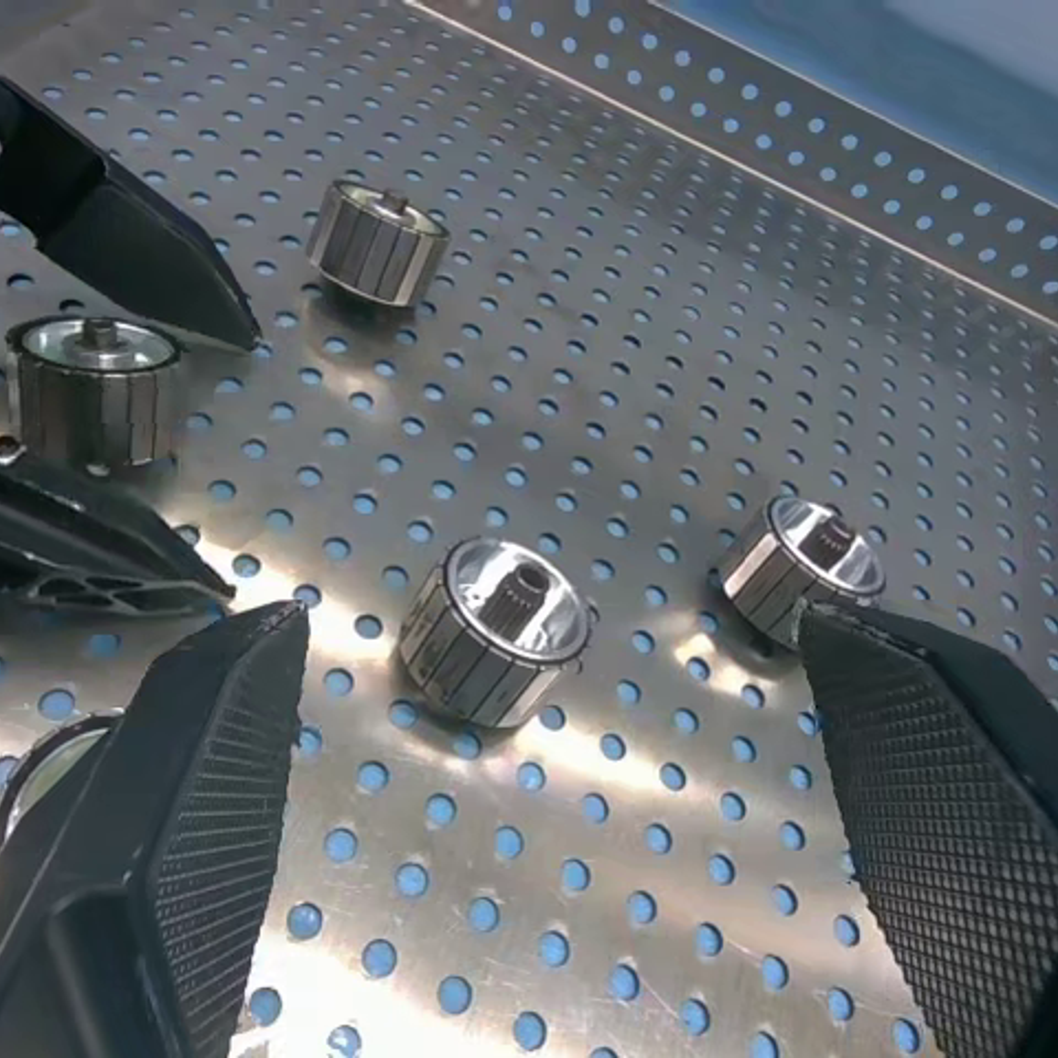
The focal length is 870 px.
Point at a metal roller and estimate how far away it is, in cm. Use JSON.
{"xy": [494, 622], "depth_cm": 17.6}
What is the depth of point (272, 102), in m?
0.31
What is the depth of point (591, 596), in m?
0.23
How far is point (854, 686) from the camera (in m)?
0.09
